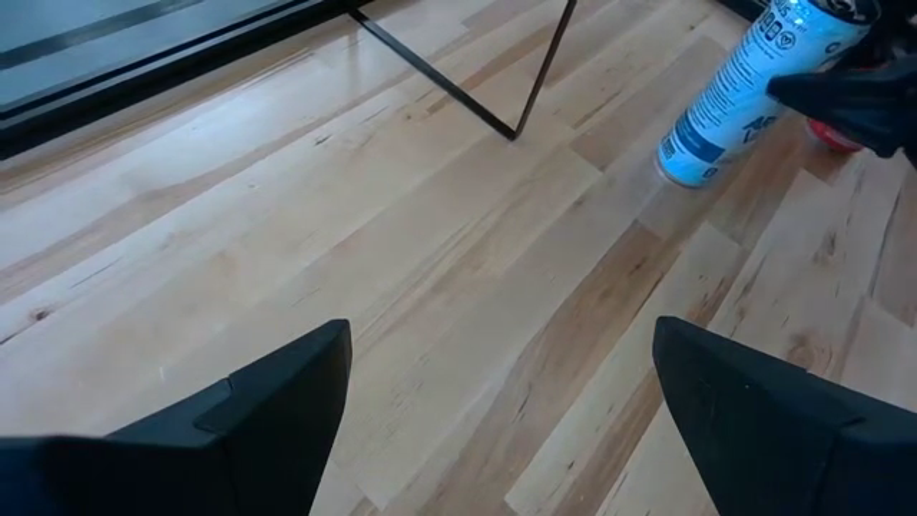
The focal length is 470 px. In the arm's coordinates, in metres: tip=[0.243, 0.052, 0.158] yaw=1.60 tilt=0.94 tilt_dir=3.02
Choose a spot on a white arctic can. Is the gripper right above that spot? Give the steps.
White arctic can: at (804, 30)
Going straight down, the gripper lands at: (416, 466)
Error right in the picture ≈ 0.201 m
Error up in the picture ≈ 0.220 m
Picture right, in the arm's axes = (cos(yaw), sin(yaw)) = (cos(1.60), sin(1.60)) = (-0.029, 1.000)
Picture up, in the arm's axes = (-sin(yaw), cos(yaw)) = (-1.000, -0.029)
Move = error right × picture right + error up × picture up = 0.201 × (-0.029, 1.000) + 0.220 × (-1.000, -0.029) = (-0.226, 0.195) m
New position = tip + move = (0.243, 0.052) + (-0.226, 0.195) = (0.017, 0.247) m
Distance to move = √((-0.226)² + 0.195²) = 0.298 m
Lined up (within 0.02 m)? 0.298 ≥ 0.02, so no
